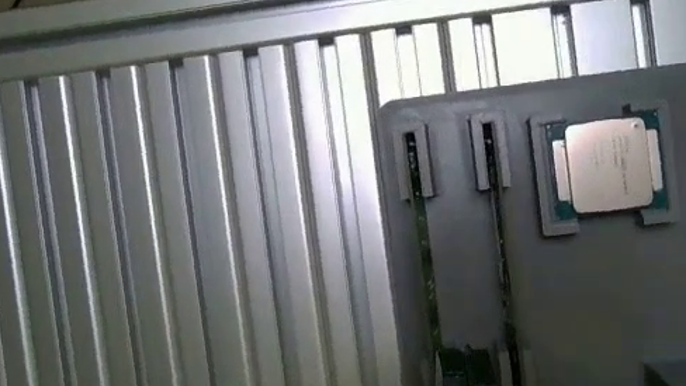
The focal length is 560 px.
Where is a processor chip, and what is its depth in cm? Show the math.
Location: (610, 159)
Endpoints: (606, 119), (617, 210)
Size in pixels = sqrt((617 - 606)^2 + (210 - 119)^2) = 92 px
Physical size ≈ 4.2 cm
Distance from the camera = focal length * physical size / size in pixels = 560 * 4.2 / 92 = 25.6 cm
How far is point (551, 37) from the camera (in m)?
0.276
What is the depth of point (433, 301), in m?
0.271
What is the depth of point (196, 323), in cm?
28.8
